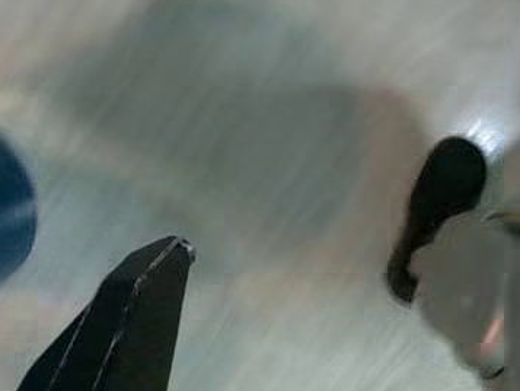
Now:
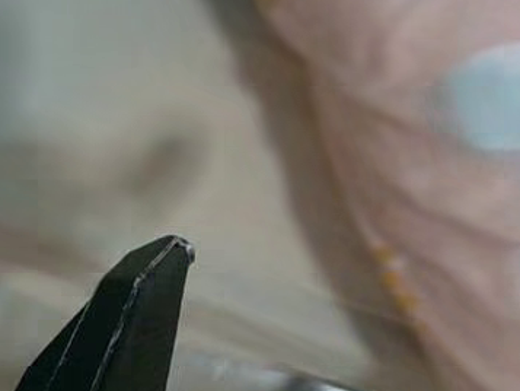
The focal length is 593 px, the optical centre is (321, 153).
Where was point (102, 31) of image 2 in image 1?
out of view
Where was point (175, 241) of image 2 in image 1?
on the gripper
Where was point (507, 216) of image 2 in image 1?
out of view
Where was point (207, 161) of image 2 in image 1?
out of view
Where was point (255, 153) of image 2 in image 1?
out of view
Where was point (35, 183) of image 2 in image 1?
out of view
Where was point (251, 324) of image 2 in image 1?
out of view
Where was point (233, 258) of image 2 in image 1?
out of view
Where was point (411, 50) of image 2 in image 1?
out of view
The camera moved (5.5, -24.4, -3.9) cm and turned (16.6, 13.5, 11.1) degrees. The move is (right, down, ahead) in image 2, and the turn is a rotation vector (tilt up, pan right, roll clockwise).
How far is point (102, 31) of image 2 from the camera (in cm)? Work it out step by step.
Match in image 1: out of view, so can't triangulate
Depth ≈ 29.1 cm
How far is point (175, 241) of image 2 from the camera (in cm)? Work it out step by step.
Match in image 1: it moves with the camera, so can't triangulate
Depth ≈ 11.1 cm
